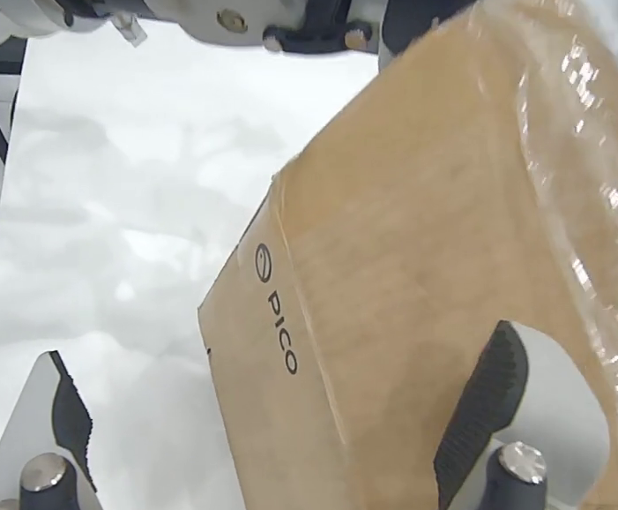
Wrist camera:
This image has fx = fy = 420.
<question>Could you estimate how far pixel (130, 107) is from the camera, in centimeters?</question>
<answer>42.3 centimeters</answer>
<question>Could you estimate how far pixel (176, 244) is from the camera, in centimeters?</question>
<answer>37.9 centimeters</answer>
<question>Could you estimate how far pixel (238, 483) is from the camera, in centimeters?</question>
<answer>31.0 centimeters</answer>
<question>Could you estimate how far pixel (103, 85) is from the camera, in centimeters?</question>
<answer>42.4 centimeters</answer>
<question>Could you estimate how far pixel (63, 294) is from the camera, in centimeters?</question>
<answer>33.5 centimeters</answer>
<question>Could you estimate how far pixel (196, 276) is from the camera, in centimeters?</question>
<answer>37.2 centimeters</answer>
